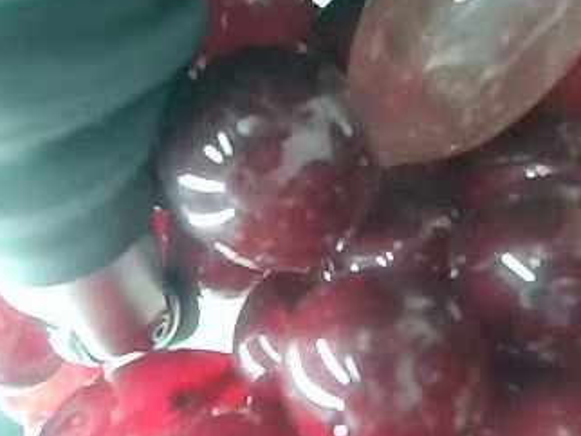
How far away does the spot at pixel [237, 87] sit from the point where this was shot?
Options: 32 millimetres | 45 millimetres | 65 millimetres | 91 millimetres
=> 65 millimetres
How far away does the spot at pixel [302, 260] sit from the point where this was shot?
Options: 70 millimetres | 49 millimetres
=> 70 millimetres
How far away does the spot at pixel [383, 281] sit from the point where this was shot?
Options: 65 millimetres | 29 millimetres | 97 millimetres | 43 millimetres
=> 65 millimetres
